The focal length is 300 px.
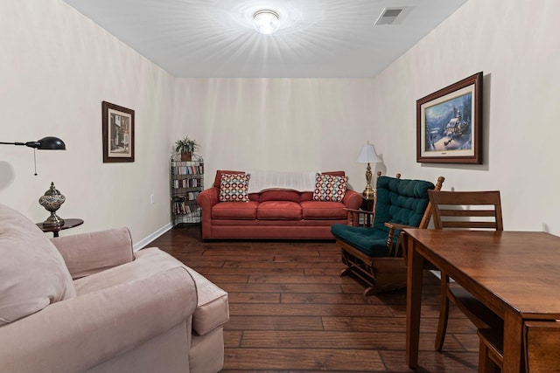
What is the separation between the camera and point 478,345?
5.98 feet

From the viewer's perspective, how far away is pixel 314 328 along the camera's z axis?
1995 millimetres

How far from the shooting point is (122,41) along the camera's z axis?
10.9 feet

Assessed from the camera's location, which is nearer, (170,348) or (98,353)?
(98,353)

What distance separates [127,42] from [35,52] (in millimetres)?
1311

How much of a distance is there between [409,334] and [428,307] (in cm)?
80

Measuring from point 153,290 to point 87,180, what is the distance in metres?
2.22

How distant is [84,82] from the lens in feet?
8.95

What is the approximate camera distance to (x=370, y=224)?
3.53m

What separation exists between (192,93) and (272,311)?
3.90 m

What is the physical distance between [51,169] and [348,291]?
8.67 ft

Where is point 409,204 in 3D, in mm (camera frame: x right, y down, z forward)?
(1190, 169, 2746)

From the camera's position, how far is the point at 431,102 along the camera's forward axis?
2986 millimetres

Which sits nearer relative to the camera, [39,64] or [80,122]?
[39,64]

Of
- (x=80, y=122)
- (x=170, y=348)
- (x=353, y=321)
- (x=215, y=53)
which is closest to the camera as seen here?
(x=170, y=348)

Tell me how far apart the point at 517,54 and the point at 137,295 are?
102 inches

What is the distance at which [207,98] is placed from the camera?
4.90 m

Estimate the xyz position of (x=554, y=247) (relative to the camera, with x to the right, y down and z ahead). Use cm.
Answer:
(126, 28, 137)

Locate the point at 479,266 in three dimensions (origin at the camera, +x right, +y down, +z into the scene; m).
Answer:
(0.74, 0.30, 1.11)

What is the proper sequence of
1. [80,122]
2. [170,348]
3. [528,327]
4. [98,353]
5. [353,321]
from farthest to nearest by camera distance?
[80,122], [353,321], [170,348], [98,353], [528,327]

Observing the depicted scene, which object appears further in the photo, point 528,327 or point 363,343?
point 363,343

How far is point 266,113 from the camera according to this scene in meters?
4.91

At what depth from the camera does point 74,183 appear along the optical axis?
8.68ft
